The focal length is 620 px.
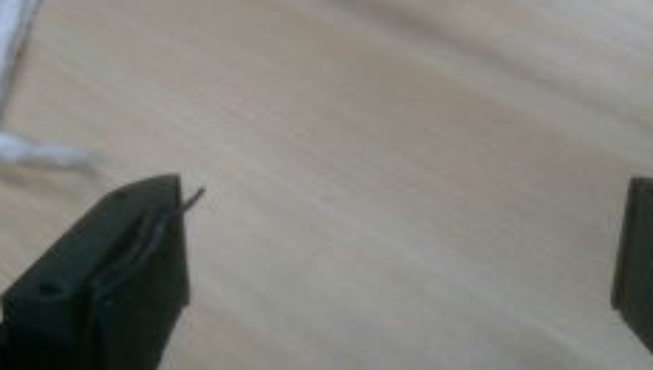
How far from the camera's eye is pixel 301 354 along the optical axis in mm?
128

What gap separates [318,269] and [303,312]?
1.0cm

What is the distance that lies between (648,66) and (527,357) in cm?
8.6

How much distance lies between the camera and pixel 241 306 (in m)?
0.14

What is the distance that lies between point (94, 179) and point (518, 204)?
0.10 m

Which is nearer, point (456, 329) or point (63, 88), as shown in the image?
point (456, 329)

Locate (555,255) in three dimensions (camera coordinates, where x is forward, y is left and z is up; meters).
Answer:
(0.133, -0.050, -0.015)

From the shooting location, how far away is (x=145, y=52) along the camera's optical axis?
0.18 meters

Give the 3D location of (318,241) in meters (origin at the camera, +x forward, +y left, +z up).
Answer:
(0.141, 0.002, -0.013)

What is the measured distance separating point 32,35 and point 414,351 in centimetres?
14.6

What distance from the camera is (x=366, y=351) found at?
12.7 cm

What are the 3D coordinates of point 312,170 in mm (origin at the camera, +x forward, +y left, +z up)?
(151, 3, 3)

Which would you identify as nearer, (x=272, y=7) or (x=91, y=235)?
(x=91, y=235)

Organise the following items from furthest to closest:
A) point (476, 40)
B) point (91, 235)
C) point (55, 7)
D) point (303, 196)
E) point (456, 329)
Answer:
point (55, 7)
point (476, 40)
point (303, 196)
point (456, 329)
point (91, 235)

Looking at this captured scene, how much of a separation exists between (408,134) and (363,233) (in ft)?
0.10

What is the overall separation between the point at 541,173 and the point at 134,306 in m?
0.10

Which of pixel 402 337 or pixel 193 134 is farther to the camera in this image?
pixel 193 134

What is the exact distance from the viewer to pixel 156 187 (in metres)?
0.09

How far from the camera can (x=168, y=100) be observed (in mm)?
167

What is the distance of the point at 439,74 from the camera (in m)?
0.16

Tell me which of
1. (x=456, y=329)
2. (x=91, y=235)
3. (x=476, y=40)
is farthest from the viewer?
(x=476, y=40)

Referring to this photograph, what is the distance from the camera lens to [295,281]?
0.448 feet

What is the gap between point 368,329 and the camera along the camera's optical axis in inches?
5.08
